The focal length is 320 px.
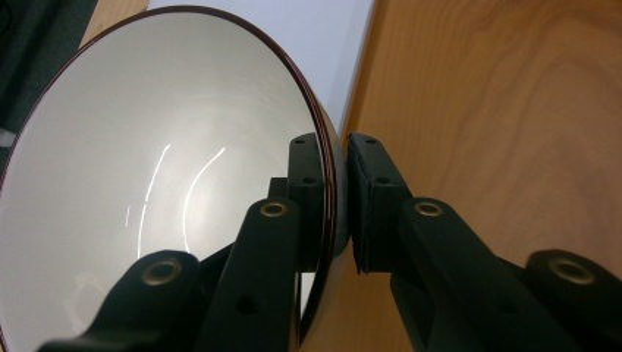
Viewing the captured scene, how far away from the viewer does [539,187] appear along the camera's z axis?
18.9 centimetres

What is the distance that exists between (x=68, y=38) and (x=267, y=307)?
1.820 m

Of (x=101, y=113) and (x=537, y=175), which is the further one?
(x=537, y=175)

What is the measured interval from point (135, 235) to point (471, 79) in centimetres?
22.2

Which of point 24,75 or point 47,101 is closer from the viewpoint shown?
point 47,101

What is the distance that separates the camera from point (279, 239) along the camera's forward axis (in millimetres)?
65

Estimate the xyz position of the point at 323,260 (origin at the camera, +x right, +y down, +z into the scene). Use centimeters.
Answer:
(0.3, 2.1, 8.1)

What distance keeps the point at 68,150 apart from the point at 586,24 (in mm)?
305

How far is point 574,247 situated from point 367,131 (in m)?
0.139

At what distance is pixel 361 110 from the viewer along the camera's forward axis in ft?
0.750

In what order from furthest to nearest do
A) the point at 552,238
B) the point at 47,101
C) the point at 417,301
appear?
the point at 552,238, the point at 47,101, the point at 417,301

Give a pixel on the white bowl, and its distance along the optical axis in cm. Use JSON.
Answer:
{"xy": [162, 169], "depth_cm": 15.0}

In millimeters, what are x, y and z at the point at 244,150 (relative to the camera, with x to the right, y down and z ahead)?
(-29, -11, 136)

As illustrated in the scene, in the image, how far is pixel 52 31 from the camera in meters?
1.426

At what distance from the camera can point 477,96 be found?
211 mm

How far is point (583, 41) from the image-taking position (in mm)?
201

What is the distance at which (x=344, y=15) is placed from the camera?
0.254m

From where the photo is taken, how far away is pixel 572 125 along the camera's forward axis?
192 millimetres
